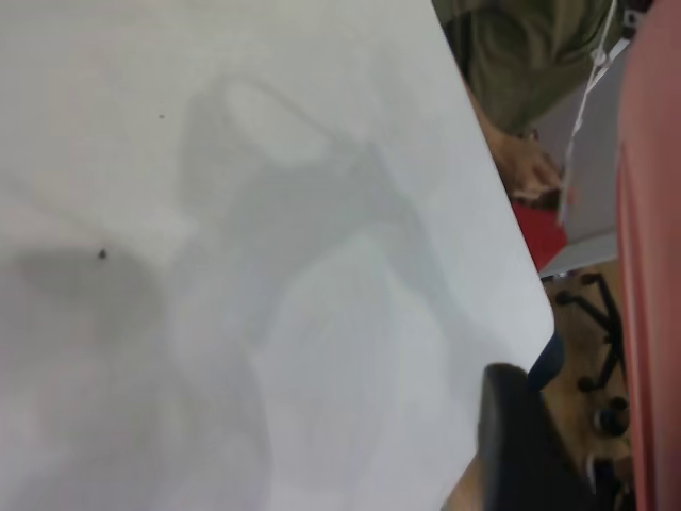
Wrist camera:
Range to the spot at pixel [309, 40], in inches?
Around 20.0 in.
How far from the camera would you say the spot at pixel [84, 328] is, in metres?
It's roughly 0.307 m from the lens.
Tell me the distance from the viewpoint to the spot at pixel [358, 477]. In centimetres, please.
Around 42.4 cm.
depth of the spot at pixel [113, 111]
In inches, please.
13.8 in or so.
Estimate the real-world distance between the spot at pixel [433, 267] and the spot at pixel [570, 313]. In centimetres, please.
I get 192.7 cm.
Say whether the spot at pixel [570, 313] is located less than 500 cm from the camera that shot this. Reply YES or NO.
YES
